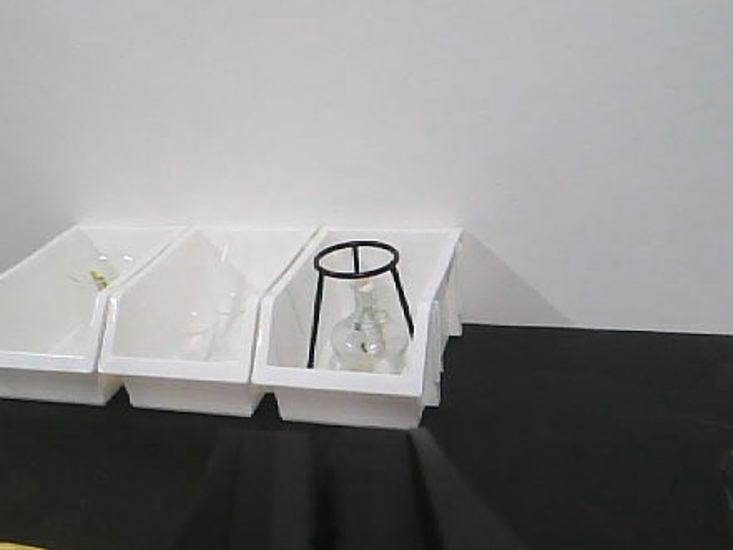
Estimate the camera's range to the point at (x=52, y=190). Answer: 97.4 centimeters
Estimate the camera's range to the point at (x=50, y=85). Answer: 91.4 centimeters
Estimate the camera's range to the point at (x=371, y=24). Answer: 80.2 centimeters
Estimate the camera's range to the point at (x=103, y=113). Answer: 91.3 centimeters
